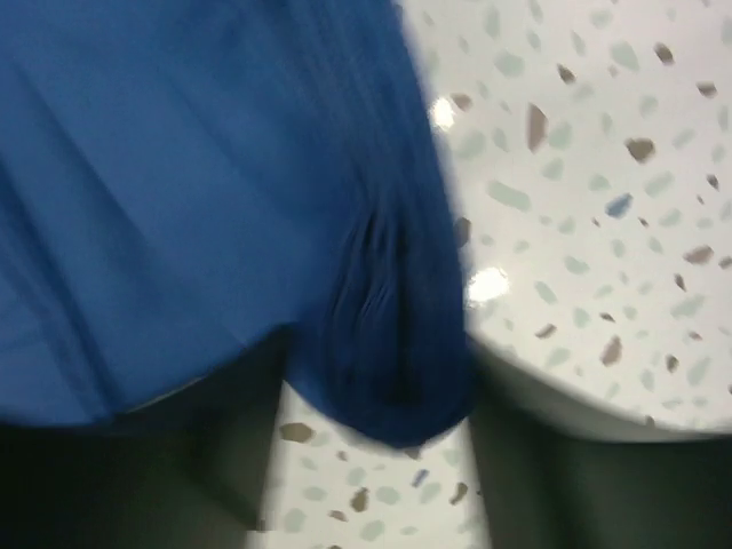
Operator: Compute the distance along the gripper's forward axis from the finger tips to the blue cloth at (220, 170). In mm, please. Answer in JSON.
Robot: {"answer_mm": 127}
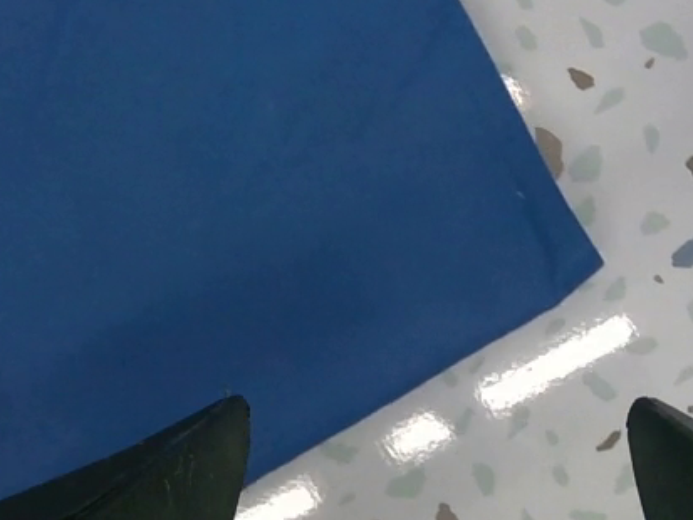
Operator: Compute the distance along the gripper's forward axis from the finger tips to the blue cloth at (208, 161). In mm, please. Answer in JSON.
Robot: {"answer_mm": 152}
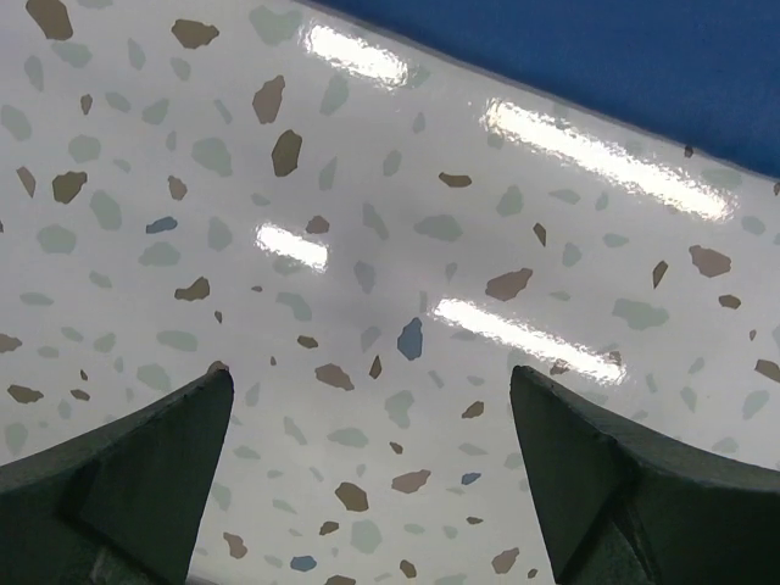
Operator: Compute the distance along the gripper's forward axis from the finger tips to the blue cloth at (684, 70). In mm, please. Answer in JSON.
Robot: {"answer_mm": 105}
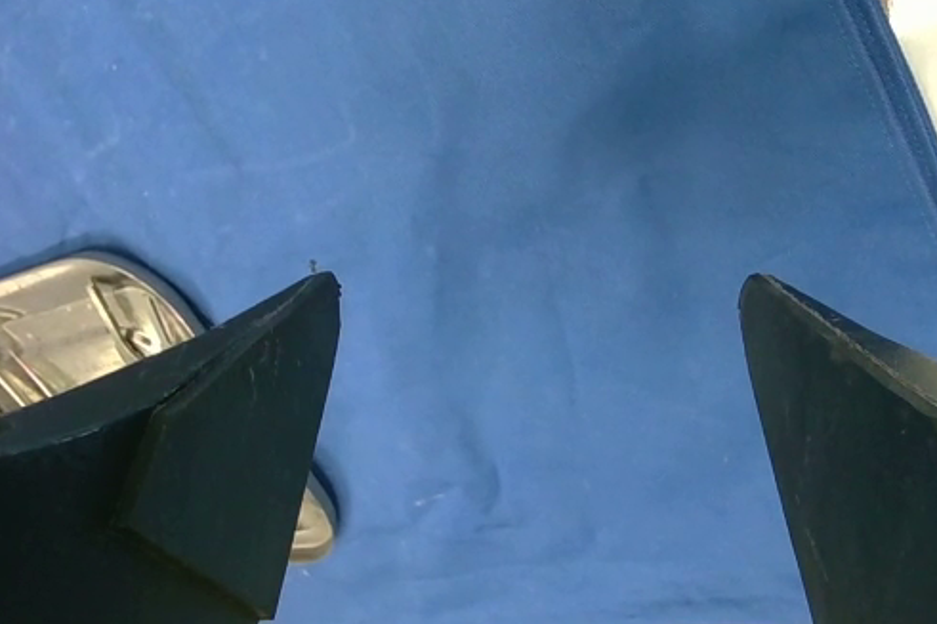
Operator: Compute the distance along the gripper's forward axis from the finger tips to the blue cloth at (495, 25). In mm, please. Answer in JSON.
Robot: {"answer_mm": 77}
